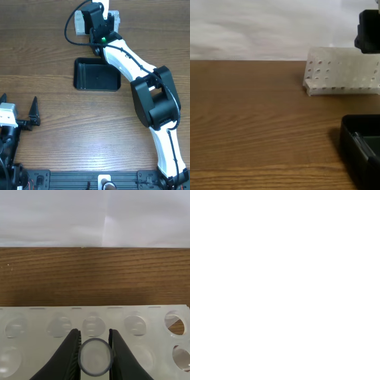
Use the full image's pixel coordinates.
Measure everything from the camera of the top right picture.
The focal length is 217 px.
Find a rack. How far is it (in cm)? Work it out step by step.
Position in the image: (346, 71)
Opposite edges: (347, 47), (347, 93)
Apparent span = 93 − 47 = 46 px
Real span ≈ 10.5 cm
Depth = focal length × real span ÷ apparent span = 217 × 10.5 ÷ 46 = 49.5 cm
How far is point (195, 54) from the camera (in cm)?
61.2
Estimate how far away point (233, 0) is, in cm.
54.8
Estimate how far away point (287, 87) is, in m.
0.506
